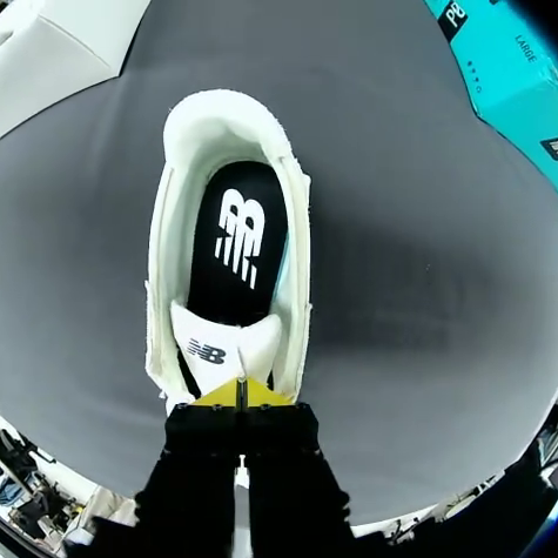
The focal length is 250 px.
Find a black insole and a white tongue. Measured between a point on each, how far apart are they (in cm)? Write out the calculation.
Black insole: at (242, 223), depth ≈ 14.8 cm
White tongue: at (221, 353), depth ≈ 10.0 cm
Difference across the image ≈ 6.7 cm
Depth difference = 14.8 − 10.0 = 4.8 cm
Distance = √(difference across the image² + depth difference²) = √(6.7² + 4.8²) = 8.2 cm
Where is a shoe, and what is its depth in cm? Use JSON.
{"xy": [229, 306], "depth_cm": 16.5}
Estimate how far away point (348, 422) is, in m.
0.215
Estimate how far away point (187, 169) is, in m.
0.109
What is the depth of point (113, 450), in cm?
27.6
